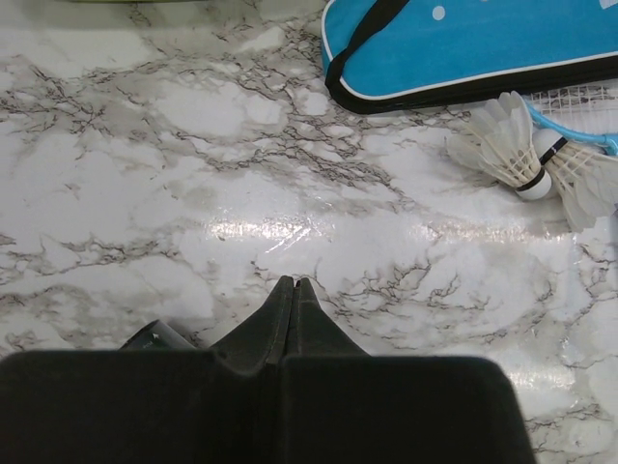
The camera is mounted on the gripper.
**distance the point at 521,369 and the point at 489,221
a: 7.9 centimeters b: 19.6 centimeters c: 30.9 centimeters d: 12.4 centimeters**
d

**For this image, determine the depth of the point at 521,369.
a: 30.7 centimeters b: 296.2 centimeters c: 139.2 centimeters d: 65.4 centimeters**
a

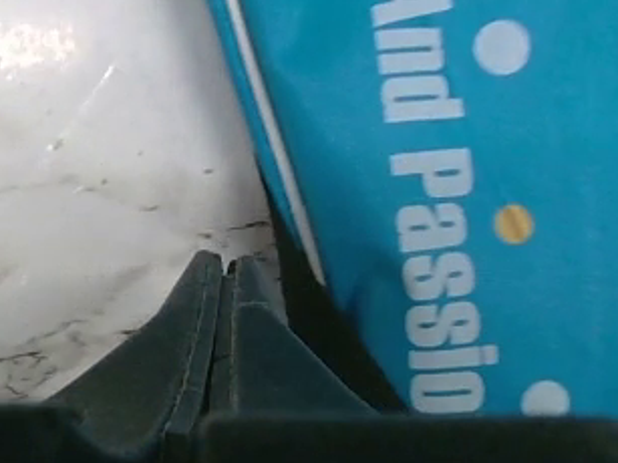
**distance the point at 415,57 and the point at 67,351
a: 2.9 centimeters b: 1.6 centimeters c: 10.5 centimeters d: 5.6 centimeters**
c

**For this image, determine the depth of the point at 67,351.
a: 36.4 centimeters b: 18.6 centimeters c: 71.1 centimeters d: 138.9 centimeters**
b

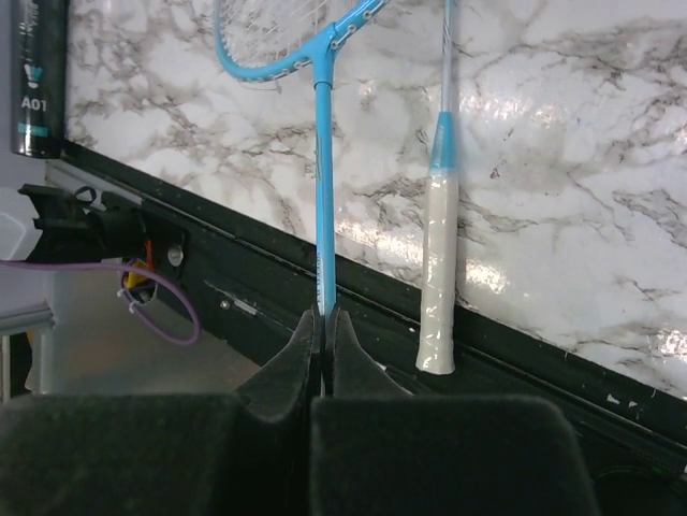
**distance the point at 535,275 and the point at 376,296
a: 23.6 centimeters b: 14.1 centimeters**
b

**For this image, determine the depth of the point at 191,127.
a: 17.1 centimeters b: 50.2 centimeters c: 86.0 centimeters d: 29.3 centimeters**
b

